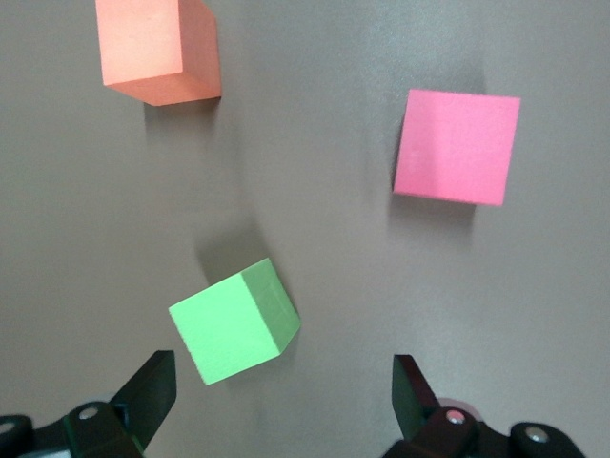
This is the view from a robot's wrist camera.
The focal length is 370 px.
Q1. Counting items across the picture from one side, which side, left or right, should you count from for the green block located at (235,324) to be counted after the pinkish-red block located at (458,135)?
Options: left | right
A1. right

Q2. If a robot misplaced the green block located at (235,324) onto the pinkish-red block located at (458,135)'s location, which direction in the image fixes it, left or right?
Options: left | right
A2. left

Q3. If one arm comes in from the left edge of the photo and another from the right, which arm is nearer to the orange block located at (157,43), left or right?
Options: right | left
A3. left

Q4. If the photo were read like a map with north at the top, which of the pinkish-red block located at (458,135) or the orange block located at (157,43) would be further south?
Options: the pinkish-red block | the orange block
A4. the pinkish-red block

